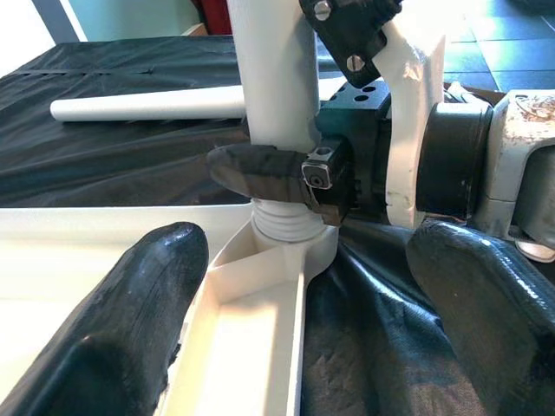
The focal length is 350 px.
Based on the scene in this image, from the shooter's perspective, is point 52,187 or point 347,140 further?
point 52,187

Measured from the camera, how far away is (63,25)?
73.8cm

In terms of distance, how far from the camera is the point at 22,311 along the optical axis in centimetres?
22.2

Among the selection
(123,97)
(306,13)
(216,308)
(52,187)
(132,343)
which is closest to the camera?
(132,343)

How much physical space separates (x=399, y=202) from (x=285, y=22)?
0.296ft

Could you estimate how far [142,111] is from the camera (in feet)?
1.378

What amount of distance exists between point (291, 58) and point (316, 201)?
0.218 feet

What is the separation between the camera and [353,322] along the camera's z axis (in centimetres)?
19.4

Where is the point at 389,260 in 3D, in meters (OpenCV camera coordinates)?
(0.067, 0.035, 0.225)

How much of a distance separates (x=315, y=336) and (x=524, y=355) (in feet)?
0.458

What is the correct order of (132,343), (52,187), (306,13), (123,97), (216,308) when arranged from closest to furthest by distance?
1. (132,343)
2. (306,13)
3. (216,308)
4. (52,187)
5. (123,97)

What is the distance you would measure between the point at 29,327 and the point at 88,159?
206 mm

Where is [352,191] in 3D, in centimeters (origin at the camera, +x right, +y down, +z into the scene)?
(3.3, -0.7, 17.1)

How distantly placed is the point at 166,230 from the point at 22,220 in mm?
255

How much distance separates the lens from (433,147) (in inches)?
5.29

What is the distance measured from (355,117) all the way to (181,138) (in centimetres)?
27.8

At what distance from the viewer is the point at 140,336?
0.205 ft

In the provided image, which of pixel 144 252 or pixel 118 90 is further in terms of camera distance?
pixel 118 90

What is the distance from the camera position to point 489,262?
71 millimetres

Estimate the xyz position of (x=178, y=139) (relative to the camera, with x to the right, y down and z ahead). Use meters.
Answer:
(-0.118, -0.074, 0.384)

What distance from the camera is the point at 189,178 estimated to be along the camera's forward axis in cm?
33.1

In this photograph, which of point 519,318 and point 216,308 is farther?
point 216,308

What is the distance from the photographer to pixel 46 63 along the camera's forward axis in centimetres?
62.8
